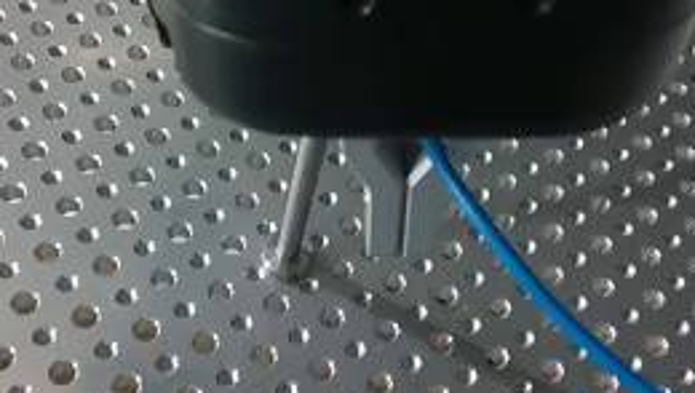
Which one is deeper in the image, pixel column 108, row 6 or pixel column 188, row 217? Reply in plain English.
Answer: Of the two, pixel column 188, row 217 and pixel column 108, row 6, the farther is pixel column 108, row 6.
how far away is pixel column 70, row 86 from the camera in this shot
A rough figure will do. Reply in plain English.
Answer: Pixel column 70, row 86 appears at a camera distance of 32 cm.
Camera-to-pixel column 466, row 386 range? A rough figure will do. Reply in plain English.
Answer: Relative to the camera, pixel column 466, row 386 sits at a depth of 28 cm.
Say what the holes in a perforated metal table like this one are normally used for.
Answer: They are normally used for fixing parts and fixtures in place on the table.
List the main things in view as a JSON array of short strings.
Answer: ["perforated metal surface", "dark rounded housing", "grey metal post", "grey forked part", "blue cable"]
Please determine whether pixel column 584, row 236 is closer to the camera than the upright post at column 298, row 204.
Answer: no
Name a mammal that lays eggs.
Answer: The platypus
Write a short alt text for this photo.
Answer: A dark rounded housing with a grey forked part and a blue cable hangs over a perforated metal surface with a thin post.
